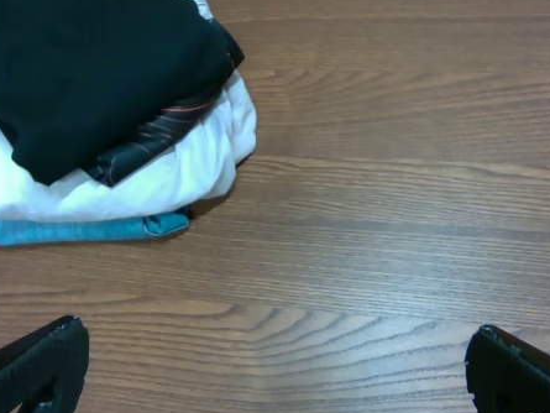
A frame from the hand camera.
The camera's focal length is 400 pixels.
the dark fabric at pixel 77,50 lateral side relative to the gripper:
left
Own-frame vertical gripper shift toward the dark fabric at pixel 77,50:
up
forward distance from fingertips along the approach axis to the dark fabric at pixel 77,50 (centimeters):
29.8
